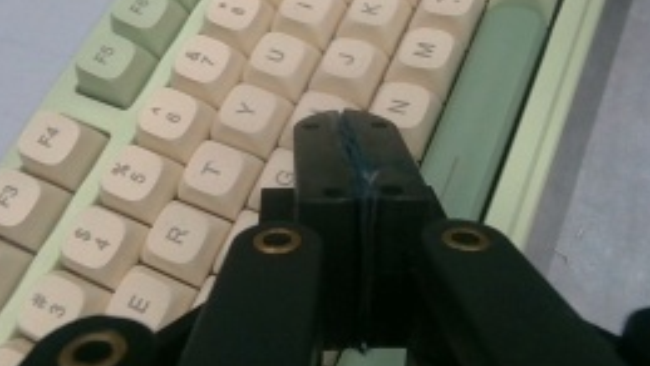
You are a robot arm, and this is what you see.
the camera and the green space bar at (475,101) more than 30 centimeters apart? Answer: nope
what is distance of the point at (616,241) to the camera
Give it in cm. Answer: 14.5
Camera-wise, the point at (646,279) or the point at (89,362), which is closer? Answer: point at (89,362)
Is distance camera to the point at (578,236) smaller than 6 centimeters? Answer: nope
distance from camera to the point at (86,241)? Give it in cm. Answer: 13.2
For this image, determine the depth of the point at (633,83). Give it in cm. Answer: 16.5
